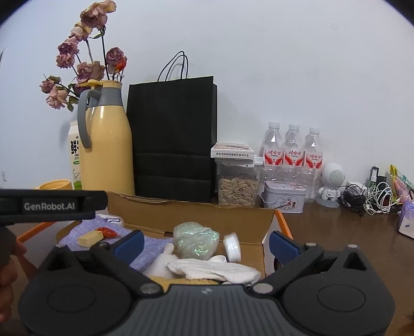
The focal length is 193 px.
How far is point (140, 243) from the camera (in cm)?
11.8
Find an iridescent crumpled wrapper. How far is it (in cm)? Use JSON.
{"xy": [195, 240], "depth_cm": 23.8}
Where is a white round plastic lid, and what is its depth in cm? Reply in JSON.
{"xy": [232, 247], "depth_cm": 26.2}
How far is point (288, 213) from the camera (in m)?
0.454
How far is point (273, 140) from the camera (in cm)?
50.8
